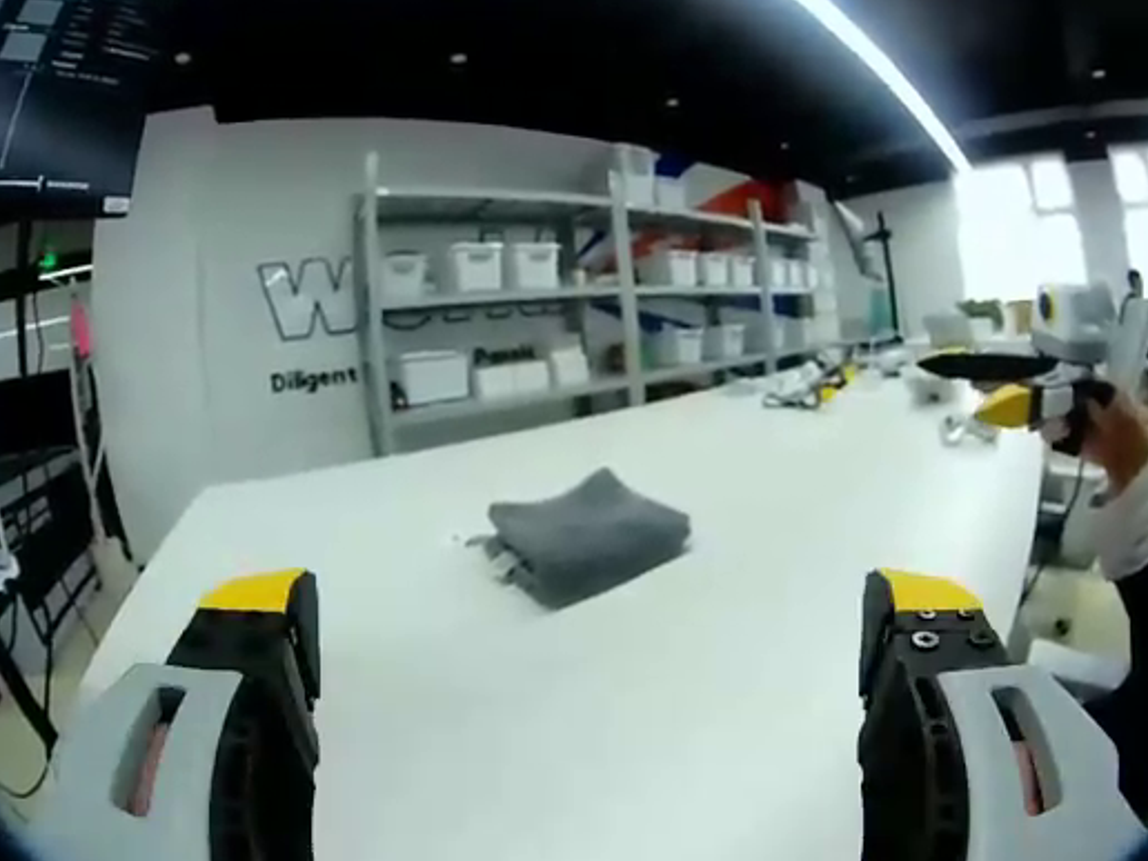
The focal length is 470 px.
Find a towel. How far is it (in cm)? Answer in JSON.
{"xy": [586, 532], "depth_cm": 46.5}
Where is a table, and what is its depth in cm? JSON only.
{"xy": [753, 728], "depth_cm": 22.3}
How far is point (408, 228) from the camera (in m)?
2.693
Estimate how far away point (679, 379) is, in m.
3.675
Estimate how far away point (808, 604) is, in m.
0.350
